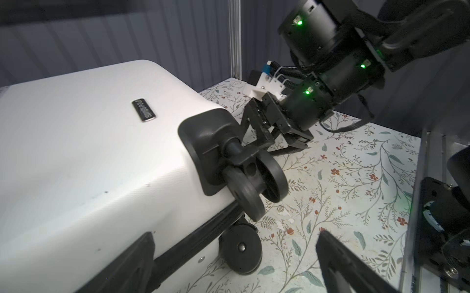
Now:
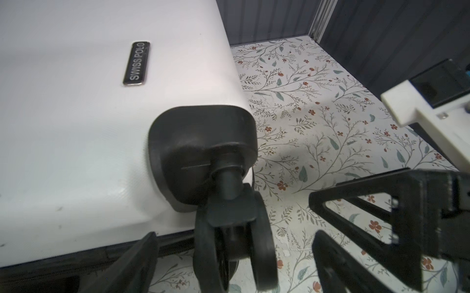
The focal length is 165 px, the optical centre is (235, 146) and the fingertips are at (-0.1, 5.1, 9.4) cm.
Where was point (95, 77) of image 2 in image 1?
[120, 124]
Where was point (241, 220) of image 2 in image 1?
[252, 155]
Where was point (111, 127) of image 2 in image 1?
[153, 140]
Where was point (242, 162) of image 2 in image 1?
[236, 136]
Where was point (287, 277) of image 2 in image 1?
[300, 236]
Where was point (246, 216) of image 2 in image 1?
[253, 153]
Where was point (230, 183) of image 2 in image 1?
[235, 147]
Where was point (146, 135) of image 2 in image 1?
[178, 136]
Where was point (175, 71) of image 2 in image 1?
[172, 105]
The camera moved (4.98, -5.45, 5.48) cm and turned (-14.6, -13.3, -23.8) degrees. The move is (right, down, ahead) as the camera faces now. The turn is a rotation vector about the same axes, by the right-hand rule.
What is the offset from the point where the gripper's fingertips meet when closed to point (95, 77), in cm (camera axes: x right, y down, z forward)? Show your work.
Same point in image 1: (120, 124)
Lens distortion: small
Without the rotation = (120, 124) rotated by (14.6, 13.3, 23.8) degrees = (187, 48)
Shift in x = 187 - 95 = 92 px
Pixels from centre = 187 - 235 = -48 px
Depth = (focal length * move right - pixels from centre * move ahead) / shift = (165 * 4.98 - (-48) * 5.48) / 92 = (821.7 - (-263.04)) / 92 = 1084.74 / 92 = 11.8 cm
Right of the camera: about -10.0 cm
Down from the camera: about -4.6 cm
From the fingertips = (right, down, depth) - fingertips = (-10.0, -4.6, 11.8) - (-0.1, 5.1, 9.4) = (-9.9, -9.7, 2.4) cm
Between the fingers? no
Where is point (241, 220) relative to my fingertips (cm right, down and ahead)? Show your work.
Same point in image 1: (252, 155)
Lens distortion: small
Without the rotation = (252, 155) rotated by (14.6, 13.3, 23.8) degrees = (295, 128)
Shift in y = 128 - 220 = -92 px
Pixels from centre = 128 - 146 = -18 px
Depth = (focal length * move down - pixels from centre * move ahead) / shift = (165 * (-5.45) - (-18) * 5.48) / (-92) = (-899.25 - (-98.64)) / (-92) = -800.61 / (-92) = 8.7 cm
Right of the camera: about 0.3 cm
Down from the camera: about 3.7 cm
From the fingertips = (right, down, depth) - fingertips = (0.3, 3.7, 8.7) - (-0.1, 5.1, 9.4) = (0.4, -1.4, -0.7) cm
Between the fingers? maybe
